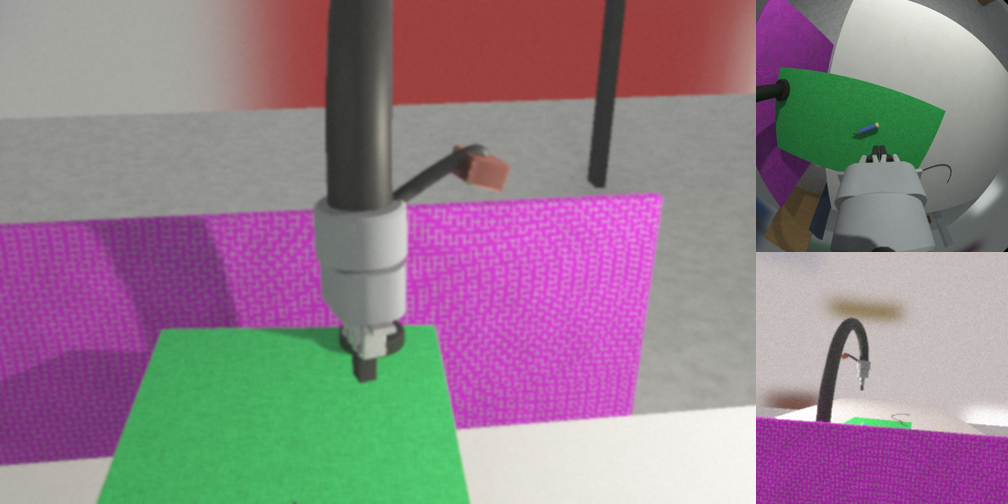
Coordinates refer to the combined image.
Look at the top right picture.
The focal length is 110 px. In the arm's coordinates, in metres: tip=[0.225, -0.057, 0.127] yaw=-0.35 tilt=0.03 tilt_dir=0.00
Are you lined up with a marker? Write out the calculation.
Marker: pixel (867, 129)
Where the gripper would land: (876, 119)
Gap right in the image ≈ -0.031 m
Gap up in the image ≈ -0.026 m
Image right, in the arm's axes = (cos(yaw), sin(yaw)) = (cos(-0.35), sin(-0.35)) = (0.939, -0.343)
Image up, in the arm's axes = (-sin(yaw), cos(yaw)) = (0.343, 0.939)
Move = gap right × image right + gap up × image up = -0.031 × (0.939, -0.343) + (-0.026) × (0.343, 0.939) = (-0.038, -0.014) m
Target = tip + move = (0.225, -0.057) + (-0.038, -0.014) = (0.187, -0.071) m
Distance to move = √((-0.038)² + (-0.014)²) = 0.040 m
Lined up (within 0.02 m)? 0.040 ≥ 0.02, so no
